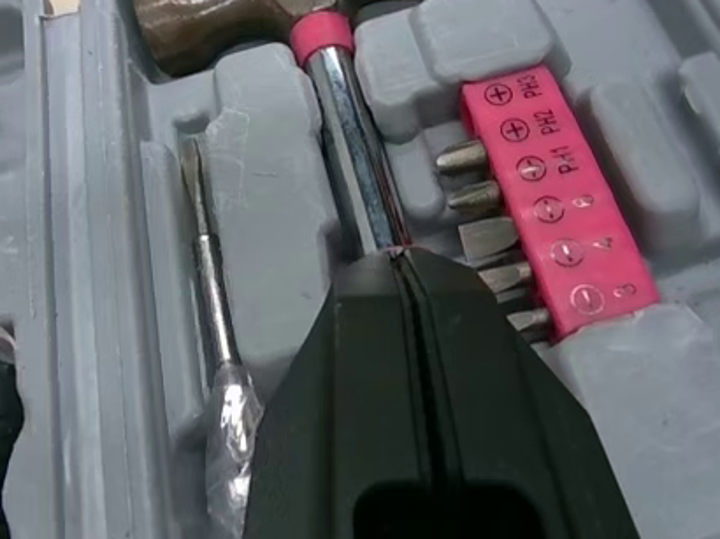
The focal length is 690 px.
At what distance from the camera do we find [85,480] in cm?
10.1

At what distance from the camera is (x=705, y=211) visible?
4.33 inches

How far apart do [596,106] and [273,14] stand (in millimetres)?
64

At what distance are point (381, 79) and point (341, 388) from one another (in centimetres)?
7.1

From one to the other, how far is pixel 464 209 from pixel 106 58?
0.075m

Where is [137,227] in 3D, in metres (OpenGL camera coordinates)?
(-0.037, 0.007, -0.116)

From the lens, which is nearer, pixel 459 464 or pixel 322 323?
pixel 459 464

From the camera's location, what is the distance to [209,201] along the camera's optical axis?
0.401ft

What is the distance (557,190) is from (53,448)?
3.38 inches

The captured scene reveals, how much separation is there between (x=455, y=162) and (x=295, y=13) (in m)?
0.046

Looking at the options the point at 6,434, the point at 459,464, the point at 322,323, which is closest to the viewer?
the point at 459,464

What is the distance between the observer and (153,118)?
130mm

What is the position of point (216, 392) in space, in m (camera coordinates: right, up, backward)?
(-0.022, -0.018, -0.106)

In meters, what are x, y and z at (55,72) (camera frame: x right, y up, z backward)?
(-0.061, 0.039, -0.135)

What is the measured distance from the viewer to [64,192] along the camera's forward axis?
0.405 feet

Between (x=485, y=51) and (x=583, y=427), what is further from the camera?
(x=485, y=51)

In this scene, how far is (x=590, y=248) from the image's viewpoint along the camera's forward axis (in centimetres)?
10.5

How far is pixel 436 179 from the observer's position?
118 mm

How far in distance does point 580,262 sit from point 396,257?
0.092ft

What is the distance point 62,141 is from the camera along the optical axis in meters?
0.128

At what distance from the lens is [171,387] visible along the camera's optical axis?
0.106 meters

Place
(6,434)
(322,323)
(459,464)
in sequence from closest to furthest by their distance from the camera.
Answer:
(459,464), (322,323), (6,434)

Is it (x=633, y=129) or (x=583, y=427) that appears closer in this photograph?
(x=583, y=427)
